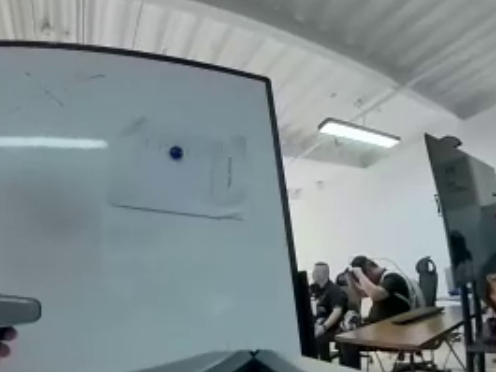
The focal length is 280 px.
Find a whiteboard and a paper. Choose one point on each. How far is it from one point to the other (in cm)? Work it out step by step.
Whiteboard: at (53, 171), depth ≈ 48.9 cm
Paper: at (165, 171), depth ≈ 59.5 cm
Gap in the image plane ≈ 20.6 cm
Depth gap = 59.5 − 48.9 = 10.6 cm
Total distance = √(gap in the image plane² + depth gap²) = √(20.6² + 10.6²) = 23.2 cm
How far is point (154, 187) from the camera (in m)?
0.574
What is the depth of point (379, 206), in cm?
347.8
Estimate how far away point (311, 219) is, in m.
4.303
